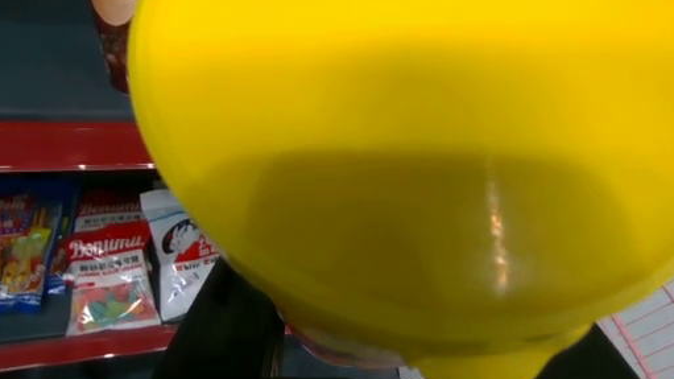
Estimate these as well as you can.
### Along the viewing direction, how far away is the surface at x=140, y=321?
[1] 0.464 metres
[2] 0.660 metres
[2]

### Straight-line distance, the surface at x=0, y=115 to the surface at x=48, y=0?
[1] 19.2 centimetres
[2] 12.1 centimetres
[1]

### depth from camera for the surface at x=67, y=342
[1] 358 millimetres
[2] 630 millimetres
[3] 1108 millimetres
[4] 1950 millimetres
[2]

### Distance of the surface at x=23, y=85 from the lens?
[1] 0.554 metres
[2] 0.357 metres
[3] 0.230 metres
[2]

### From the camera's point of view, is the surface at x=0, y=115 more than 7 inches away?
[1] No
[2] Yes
[2]

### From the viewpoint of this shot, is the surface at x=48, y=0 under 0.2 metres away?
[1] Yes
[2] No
[2]

